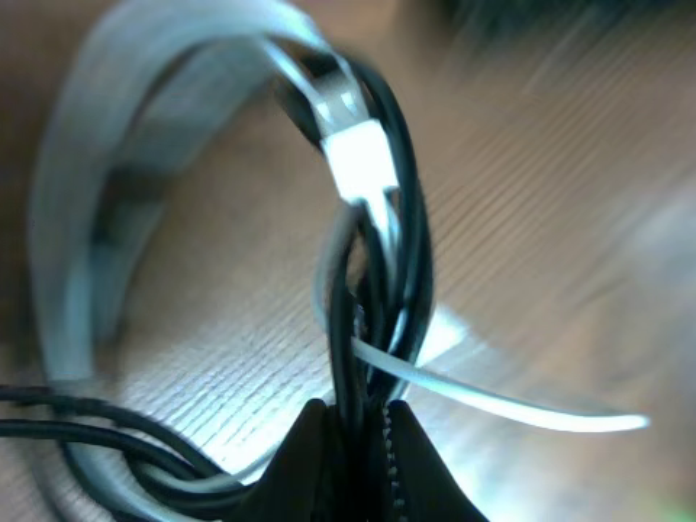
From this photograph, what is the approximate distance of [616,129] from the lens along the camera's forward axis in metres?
0.28

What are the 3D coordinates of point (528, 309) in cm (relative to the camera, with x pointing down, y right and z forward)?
(2.6, 9.8, 25.2)

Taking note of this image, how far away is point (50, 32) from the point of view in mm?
174

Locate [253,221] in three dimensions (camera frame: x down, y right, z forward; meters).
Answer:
(-0.017, -0.040, 0.199)

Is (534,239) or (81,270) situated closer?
(81,270)

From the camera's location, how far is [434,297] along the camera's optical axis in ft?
0.76

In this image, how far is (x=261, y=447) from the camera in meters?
0.20

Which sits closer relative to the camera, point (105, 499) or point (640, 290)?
point (105, 499)

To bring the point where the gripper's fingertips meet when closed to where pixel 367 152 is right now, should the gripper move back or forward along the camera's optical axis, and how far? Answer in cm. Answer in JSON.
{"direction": "forward", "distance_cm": 2.9}

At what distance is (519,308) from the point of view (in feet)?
0.82

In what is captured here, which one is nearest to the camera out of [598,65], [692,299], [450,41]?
[450,41]

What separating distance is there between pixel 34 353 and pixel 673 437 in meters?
0.35

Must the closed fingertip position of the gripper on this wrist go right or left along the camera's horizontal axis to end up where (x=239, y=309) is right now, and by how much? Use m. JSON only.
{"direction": "left", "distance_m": 0.046}

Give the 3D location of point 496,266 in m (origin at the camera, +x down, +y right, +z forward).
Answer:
(0.003, 0.078, 0.245)

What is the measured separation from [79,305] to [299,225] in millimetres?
90

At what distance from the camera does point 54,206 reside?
0.565ft

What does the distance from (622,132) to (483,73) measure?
0.353ft

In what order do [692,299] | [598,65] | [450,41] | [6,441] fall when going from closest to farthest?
1. [6,441]
2. [450,41]
3. [598,65]
4. [692,299]

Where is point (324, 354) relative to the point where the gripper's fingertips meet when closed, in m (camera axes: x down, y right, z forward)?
(0.007, -0.012, 0.113)

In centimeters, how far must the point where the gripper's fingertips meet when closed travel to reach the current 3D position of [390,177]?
6.3

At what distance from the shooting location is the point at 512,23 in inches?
10.10

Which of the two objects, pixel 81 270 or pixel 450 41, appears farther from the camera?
pixel 450 41

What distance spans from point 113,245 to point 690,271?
0.34 m

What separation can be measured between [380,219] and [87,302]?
12.0cm

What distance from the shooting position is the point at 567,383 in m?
0.26

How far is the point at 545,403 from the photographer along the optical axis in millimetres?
254

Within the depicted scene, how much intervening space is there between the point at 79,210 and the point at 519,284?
0.21 meters
